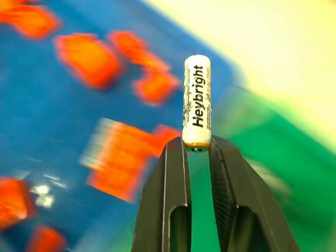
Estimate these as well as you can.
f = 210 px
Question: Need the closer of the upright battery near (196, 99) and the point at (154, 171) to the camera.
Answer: The point at (154, 171)

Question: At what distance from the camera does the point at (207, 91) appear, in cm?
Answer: 10.8 cm

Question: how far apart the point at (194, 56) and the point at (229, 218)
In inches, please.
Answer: 3.4 in

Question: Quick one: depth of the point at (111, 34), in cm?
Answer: 21.3 cm

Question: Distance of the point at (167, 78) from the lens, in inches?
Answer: 8.0 in

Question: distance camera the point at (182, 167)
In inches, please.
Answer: 2.8 in

